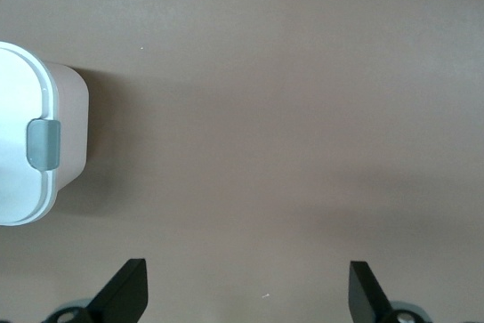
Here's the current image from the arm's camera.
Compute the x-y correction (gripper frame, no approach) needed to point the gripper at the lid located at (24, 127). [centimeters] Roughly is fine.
30 cm to the left / 5 cm up
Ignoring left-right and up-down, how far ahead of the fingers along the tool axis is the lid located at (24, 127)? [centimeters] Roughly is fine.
27 cm
